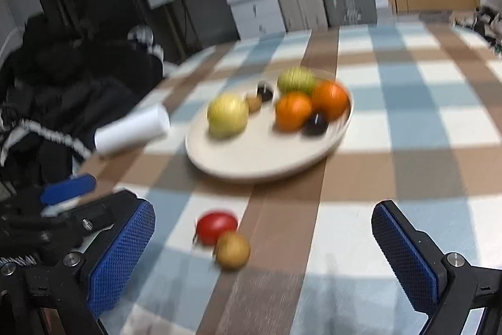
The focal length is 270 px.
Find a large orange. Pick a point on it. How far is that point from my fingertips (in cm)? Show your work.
Where the fingertips would meet: pixel (265, 203), depth ≈ 12.9 cm
Large orange: pixel (292, 110), depth ≈ 28.0 cm
Forward = object depth − fingertip depth = 28.0 − 12.9 = 15.1 cm
Right of the fingertips ≈ 3.1 cm
Down from the fingertips ≈ -5.7 cm
Total distance = √(forward² + right² + down²) = √(15.1² + 3.1² + (-5.7)²) = 16.4 cm
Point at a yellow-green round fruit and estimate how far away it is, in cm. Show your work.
Position in the image: (228, 113)
Edge pixels: (224, 93), (231, 135)
Size in the image = √((231 − 224)² + (135 − 93)²) = 43 px
Physical size ≈ 5.0 cm
Depth = focal length × physical size / size in the image = 270 × 5.0 / 43 = 31.4 cm
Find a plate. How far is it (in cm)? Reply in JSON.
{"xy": [263, 154], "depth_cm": 28.3}
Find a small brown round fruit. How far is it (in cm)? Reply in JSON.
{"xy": [232, 249], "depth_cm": 17.5}
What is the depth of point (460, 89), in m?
0.274
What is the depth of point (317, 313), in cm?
14.1
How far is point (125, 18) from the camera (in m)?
1.844
